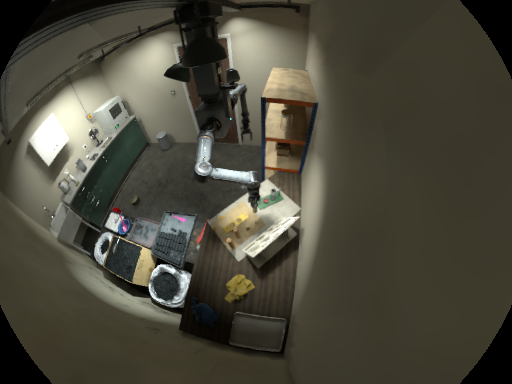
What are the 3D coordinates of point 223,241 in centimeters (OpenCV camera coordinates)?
(-26.0, 39.7, 129.5)

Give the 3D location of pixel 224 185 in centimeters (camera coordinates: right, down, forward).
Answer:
(-50.0, -10.3, 264.3)

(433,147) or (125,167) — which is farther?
(125,167)

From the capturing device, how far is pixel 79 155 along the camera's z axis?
6.154ft

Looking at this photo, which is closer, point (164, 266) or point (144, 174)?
point (164, 266)

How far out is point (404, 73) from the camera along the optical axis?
0.597 ft

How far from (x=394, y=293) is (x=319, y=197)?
2.360ft

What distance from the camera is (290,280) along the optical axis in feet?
3.648

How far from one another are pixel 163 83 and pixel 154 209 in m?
2.173

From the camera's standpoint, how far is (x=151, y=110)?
105.12 inches

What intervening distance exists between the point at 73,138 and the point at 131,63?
172.6 cm

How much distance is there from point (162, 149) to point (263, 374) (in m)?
3.885

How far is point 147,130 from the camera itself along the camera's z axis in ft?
10.282

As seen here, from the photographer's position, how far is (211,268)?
1.178 meters

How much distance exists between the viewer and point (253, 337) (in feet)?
2.856

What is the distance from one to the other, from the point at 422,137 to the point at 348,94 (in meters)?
0.439

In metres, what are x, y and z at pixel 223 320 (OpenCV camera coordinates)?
(-0.233, 0.921, 0.949)

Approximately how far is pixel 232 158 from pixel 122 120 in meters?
2.482

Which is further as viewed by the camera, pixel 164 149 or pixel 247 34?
pixel 164 149

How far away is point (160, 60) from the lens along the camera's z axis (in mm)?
1807

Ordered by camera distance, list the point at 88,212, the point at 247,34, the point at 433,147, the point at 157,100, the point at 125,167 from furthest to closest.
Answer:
the point at 125,167, the point at 157,100, the point at 88,212, the point at 247,34, the point at 433,147

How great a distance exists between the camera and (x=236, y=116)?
2.652 m

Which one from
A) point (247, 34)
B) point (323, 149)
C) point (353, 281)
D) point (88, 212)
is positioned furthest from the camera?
point (88, 212)
